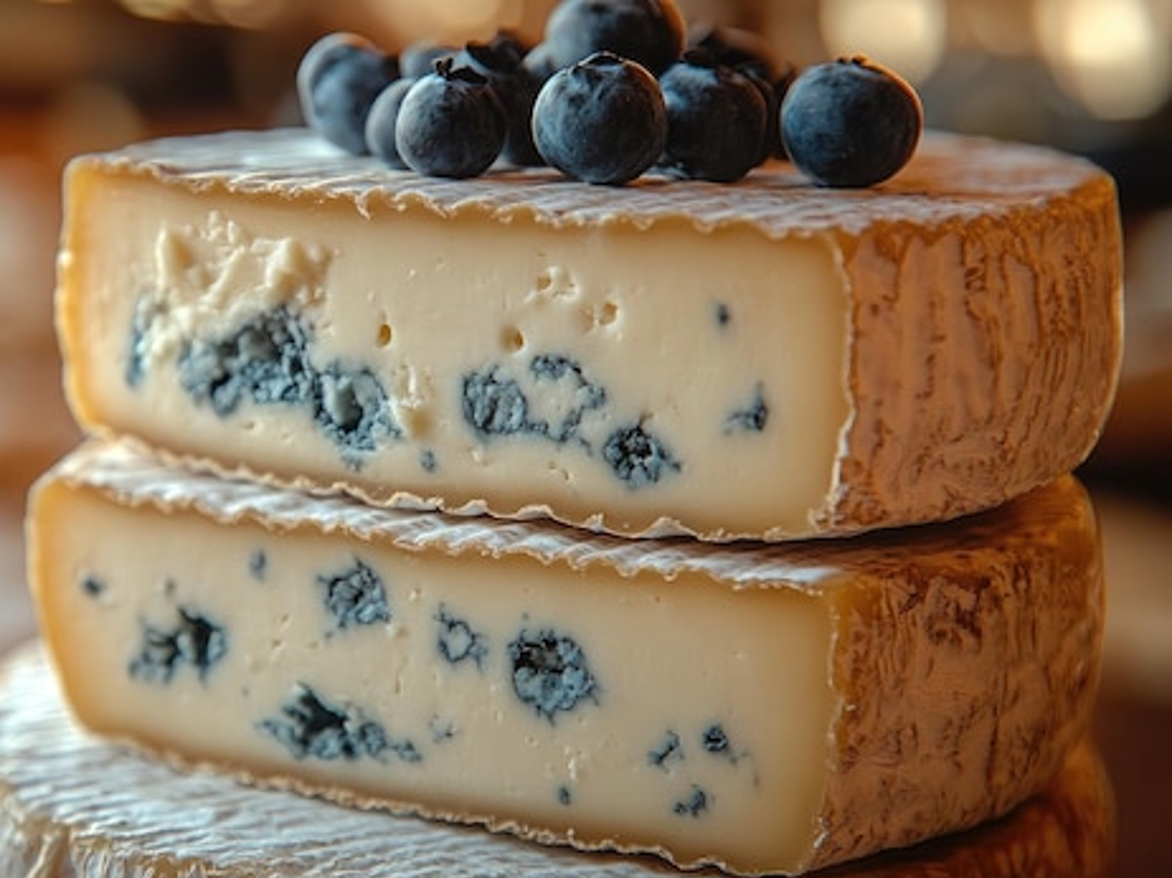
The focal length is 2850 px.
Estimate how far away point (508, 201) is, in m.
0.316
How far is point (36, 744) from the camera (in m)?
0.352
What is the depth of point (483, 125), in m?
0.325
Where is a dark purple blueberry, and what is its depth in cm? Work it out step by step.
Location: (851, 123)
Edge pixels: (782, 125), (922, 120)
Size in the image = √((922 − 782)² + (125 − 120)²) = 140 px
True size ≈ 1.6 cm
Depth = focal length × true size ÷ size in the image = 2850 × 1.6 ÷ 140 = 32.6 cm
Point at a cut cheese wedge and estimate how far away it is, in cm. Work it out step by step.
Location: (577, 663)
Edge pixels: (44, 617), (1087, 709)
Size in the image = √((1087 − 44)² + (709 − 617)²) = 1047 px
True size ≈ 11.9 cm
Depth = focal length × true size ÷ size in the image = 2850 × 11.9 ÷ 1047 = 32.4 cm
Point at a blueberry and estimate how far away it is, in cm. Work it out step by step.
Location: (599, 120)
Edge pixels: (533, 130), (663, 110)
Size in the image = √((663 − 533)² + (130 − 110)²) = 132 px
True size ≈ 1.5 cm
Depth = focal length × true size ÷ size in the image = 2850 × 1.5 ÷ 132 = 32.4 cm
